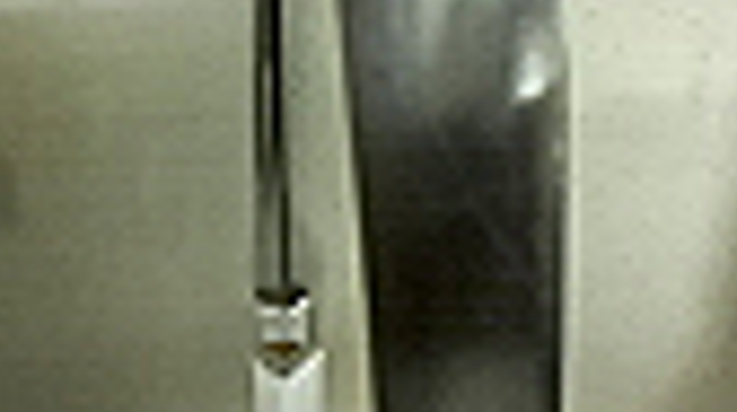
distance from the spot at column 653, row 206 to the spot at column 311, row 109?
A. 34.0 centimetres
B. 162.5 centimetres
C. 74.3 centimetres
A
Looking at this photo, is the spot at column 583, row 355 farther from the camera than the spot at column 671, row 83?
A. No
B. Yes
B
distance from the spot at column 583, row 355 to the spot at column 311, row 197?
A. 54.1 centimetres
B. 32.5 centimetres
B
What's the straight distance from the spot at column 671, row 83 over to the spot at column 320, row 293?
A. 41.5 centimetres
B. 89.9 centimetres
A
